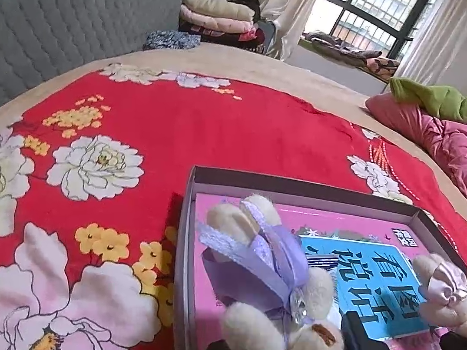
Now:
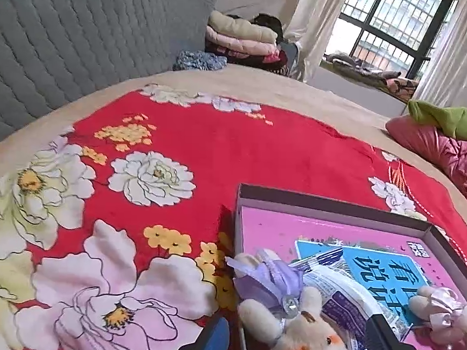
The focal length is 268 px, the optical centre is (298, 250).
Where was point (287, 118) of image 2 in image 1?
[258, 93]
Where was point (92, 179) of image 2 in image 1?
[29, 174]
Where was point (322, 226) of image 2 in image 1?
[294, 214]
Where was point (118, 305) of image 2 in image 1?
[47, 329]
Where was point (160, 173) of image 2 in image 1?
[105, 160]
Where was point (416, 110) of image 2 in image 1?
[398, 88]
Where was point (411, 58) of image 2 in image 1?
[393, 38]
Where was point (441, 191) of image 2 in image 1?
[425, 171]
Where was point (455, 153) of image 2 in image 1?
[439, 133]
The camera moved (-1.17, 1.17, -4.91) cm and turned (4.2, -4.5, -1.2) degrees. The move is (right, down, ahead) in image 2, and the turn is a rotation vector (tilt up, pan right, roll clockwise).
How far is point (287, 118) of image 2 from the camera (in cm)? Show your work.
Match in image 1: (258, 93)
Lens distortion: too large to triangulate
Depth ≈ 56.0 cm
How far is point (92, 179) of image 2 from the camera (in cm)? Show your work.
Match in image 1: (29, 174)
Lens distortion: too large to triangulate
Depth ≈ 20.8 cm
